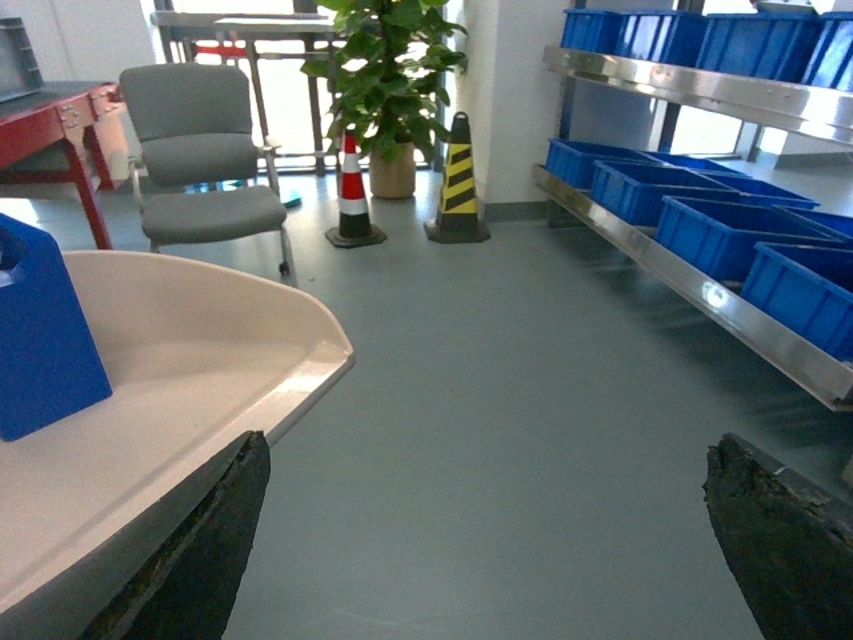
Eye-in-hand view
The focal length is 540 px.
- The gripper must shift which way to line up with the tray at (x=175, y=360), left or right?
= left
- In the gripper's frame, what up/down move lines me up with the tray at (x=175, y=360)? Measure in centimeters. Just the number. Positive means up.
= -8.4
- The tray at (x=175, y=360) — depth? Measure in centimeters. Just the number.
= 28.1
